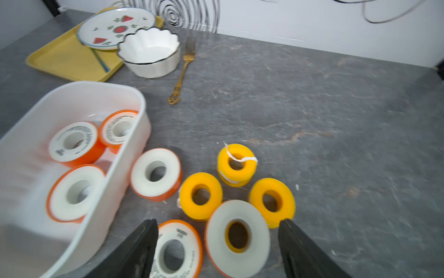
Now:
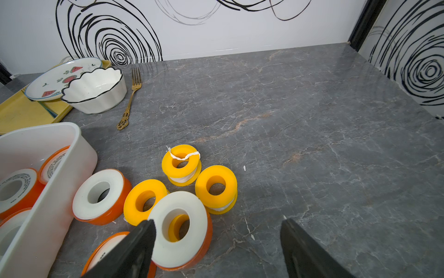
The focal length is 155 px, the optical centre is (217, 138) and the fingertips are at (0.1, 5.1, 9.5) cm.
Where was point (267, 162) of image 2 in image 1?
[322, 188]
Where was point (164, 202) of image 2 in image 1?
[226, 207]
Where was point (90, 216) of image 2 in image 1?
[147, 193]
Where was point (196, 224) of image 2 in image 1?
[259, 242]
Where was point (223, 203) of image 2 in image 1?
[278, 222]
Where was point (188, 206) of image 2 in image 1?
[251, 219]
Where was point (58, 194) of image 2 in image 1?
[123, 164]
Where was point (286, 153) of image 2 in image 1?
[343, 185]
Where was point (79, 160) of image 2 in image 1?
[140, 133]
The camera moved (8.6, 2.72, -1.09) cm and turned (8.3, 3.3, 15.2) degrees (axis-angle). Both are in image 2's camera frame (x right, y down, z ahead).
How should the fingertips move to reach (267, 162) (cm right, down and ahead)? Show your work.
Same point in image 1: (322, 188)
Lens distortion: small
With the camera's turn undone = (322, 188) rotated by (-8.3, -3.3, -15.2) degrees = (326, 182)
Disparity in x = 326 - 267 = 59 px
Pixels from centre = 326 - 217 = 109 px
Depth = (focal length * move right - pixels from centre * move ahead) / disparity = (155 * 8.6 - 109 * (-1.09)) / 59 = (1333 - (-118.81)) / 59 = 1451.81 / 59 = 24.6 cm
Right of the camera: about 8.0 cm
Down from the camera: about 3.5 cm
From the fingertips = (right, down, depth) - fingertips = (8.0, 3.5, 24.6) - (0.1, 5.1, 9.5) = (7.9, -1.6, 15.1) cm
Between the fingers? no
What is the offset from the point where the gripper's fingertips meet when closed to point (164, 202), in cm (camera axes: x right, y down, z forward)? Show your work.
Same point in image 1: (226, 207)
Lens distortion: small
With the camera's turn undone = (226, 207) rotated by (-8.3, -3.3, -15.2) degrees = (240, 231)
Disparity in x = 240 - 164 = 76 px
Pixels from centre = 240 - 217 = 23 px
Depth = (focal length * move right - pixels from centre * move ahead) / disparity = (155 * 8.6 - 23 * (-1.09)) / 76 = (1333 - (-25.07)) / 76 = 1358.07 / 76 = 17.9 cm
Right of the camera: about -6.1 cm
Down from the camera: about 6.8 cm
From the fingertips = (right, down, depth) - fingertips = (-6.1, 6.8, 17.9) - (0.1, 5.1, 9.5) = (-6.2, 1.7, 8.4) cm
Between the fingers? no
